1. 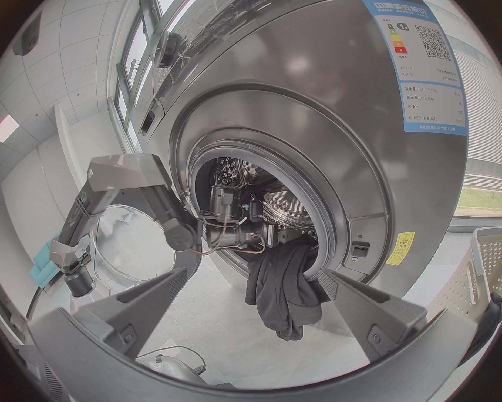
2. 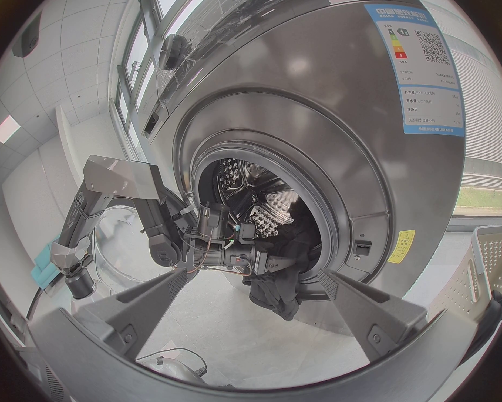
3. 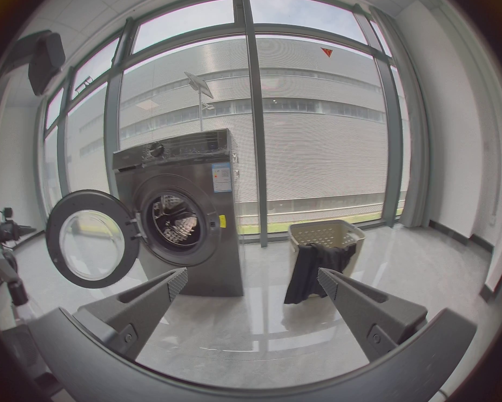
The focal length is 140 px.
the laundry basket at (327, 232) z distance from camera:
0.792m
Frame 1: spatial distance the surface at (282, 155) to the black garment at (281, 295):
0.275m
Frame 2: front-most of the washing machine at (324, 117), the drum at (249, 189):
the washing machine
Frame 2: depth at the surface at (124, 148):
2.449m
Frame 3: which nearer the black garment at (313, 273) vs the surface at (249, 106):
the black garment at (313, 273)
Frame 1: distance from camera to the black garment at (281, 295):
0.260m
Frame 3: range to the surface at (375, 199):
1.256m
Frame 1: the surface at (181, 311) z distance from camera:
0.566m
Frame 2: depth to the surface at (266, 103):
0.123m
